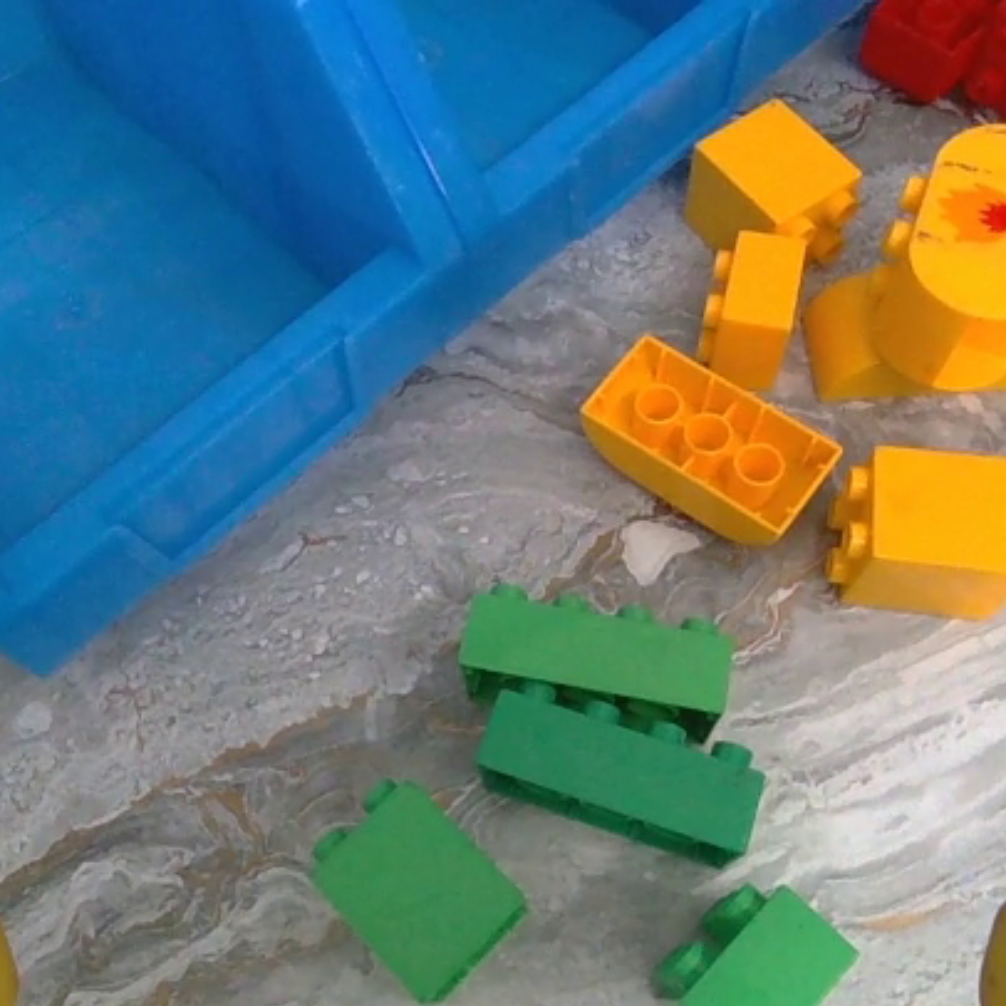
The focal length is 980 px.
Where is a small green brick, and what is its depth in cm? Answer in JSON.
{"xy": [660, 670], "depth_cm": 22.8}
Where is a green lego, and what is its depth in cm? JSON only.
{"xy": [407, 878], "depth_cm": 21.5}
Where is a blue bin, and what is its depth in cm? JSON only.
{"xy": [45, 273], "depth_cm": 32.6}
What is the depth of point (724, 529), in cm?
26.5
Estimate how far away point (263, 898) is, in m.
0.247
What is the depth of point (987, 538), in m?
0.234
